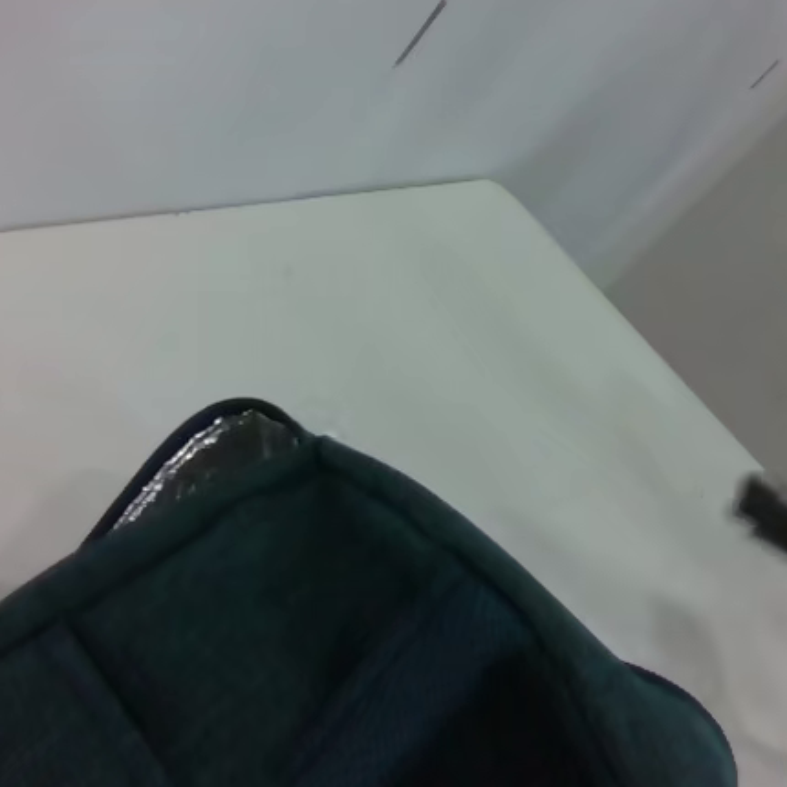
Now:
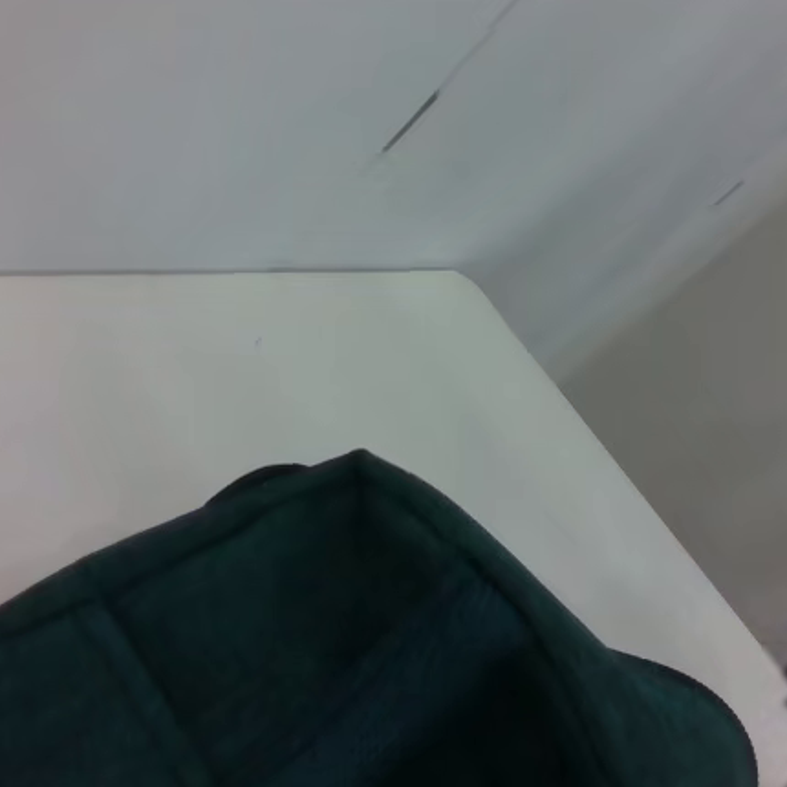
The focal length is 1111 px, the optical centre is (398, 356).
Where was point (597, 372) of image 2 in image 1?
[646, 267]
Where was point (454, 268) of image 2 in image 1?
[486, 176]
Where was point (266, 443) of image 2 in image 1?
[301, 373]
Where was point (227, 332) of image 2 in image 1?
[254, 265]
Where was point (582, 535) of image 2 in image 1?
[631, 436]
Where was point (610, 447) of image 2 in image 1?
[664, 341]
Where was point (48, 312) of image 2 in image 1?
[71, 261]
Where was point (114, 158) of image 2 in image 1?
[117, 101]
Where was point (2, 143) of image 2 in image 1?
[1, 98]
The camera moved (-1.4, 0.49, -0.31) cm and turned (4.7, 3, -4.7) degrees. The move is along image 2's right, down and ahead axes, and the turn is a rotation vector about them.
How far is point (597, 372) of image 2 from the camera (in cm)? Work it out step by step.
Same point in image 1: (646, 267)
Lens distortion: small
With the camera's turn undone = (646, 267) rotated by (-4.7, -3, 4.7) degrees = (588, 377)
Disparity in x = 588 - 597 = -9 px, too small to triangulate
Depth ≈ 157.7 cm
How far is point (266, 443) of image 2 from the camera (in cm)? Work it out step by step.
Same point in image 1: (301, 373)
Lens distortion: small
With the camera's turn undone = (301, 373) rotated by (-4.7, -3, 4.7) degrees = (237, 454)
Disparity in x = 237 - 266 = -29 px
Pixels from centre = 237 - 398 = -161 px
Depth = (focal length * move right - pixels from centre * move ahead) / disparity = (1111 * (-1.4) - (-161) * (-0.31)) / (-29) = (-1555.4 - 49.91) / (-29) = -1605.31 / (-29) = 55.4 cm
